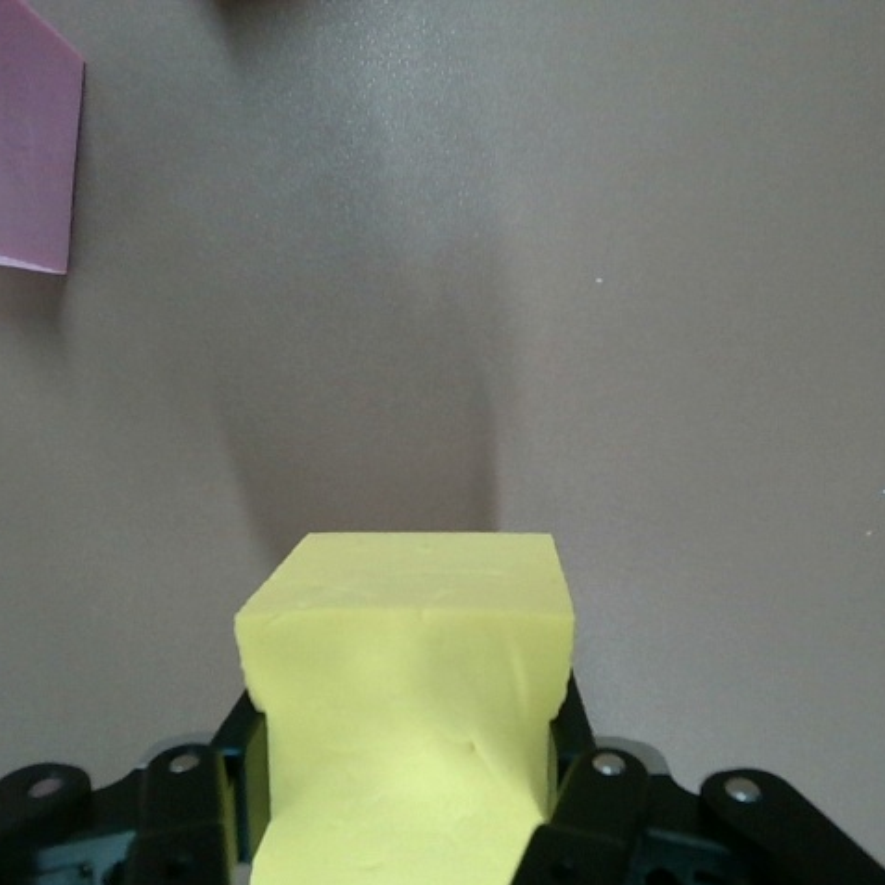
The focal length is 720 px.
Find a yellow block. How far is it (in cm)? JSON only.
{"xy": [407, 657], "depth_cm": 13.3}
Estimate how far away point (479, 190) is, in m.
0.215
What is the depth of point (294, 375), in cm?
21.9
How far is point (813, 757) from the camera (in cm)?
24.9
